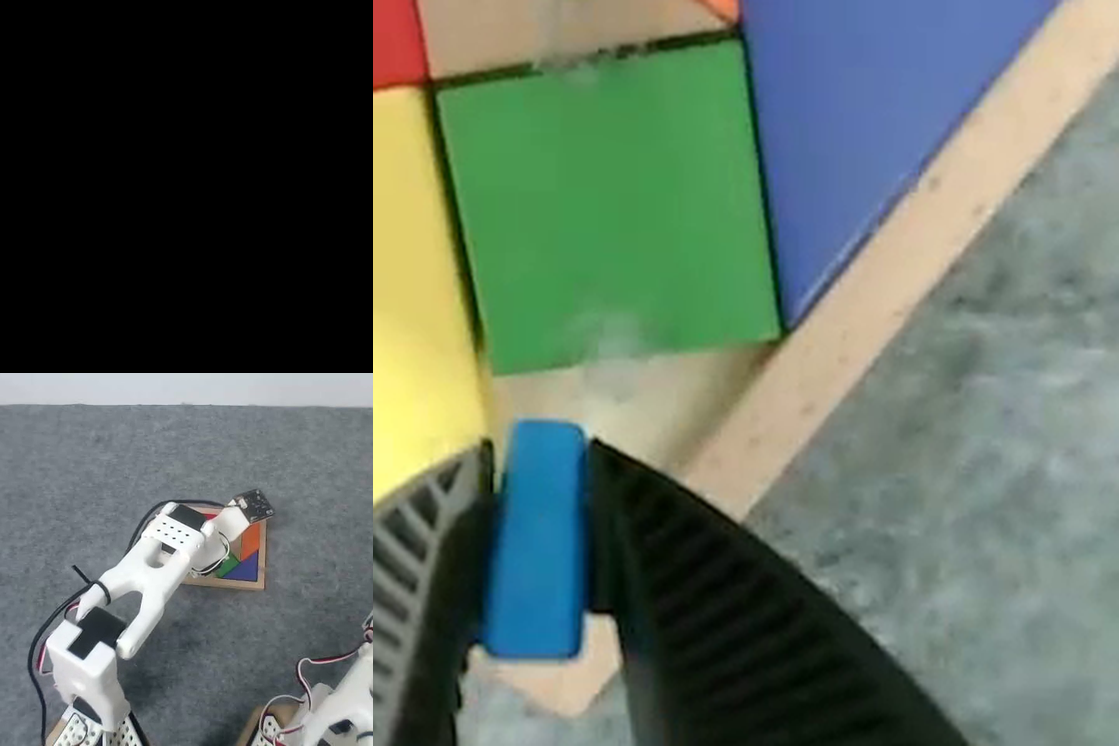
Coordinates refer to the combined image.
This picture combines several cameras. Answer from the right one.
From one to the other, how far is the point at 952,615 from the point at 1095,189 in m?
0.060

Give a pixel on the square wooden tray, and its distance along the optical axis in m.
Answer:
(1003,139), 0.132 m

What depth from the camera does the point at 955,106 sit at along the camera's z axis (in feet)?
0.427

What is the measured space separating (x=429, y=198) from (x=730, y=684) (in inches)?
2.72

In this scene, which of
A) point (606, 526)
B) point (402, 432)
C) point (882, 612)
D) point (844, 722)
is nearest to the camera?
point (844, 722)

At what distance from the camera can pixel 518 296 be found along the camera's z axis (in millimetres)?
135

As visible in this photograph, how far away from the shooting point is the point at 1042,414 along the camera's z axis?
0.152 meters

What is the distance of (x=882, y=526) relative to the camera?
0.514 ft

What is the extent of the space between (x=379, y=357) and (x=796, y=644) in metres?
0.068

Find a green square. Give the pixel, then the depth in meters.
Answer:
(616,201), 0.132 meters

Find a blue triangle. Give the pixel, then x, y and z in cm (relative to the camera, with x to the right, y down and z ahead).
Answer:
(864,41), at (1.3, -3.7, 12.7)

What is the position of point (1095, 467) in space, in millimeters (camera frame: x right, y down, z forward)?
(45, 12, 155)

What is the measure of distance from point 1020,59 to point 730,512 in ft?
0.217

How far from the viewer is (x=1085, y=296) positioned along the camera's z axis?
14.7 cm

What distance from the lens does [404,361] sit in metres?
0.136

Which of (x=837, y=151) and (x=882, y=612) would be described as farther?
(x=882, y=612)

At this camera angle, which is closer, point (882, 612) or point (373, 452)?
point (373, 452)

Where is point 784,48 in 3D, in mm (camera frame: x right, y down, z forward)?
(4, -37, 127)

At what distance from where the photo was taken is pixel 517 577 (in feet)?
0.371

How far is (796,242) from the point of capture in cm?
13.5
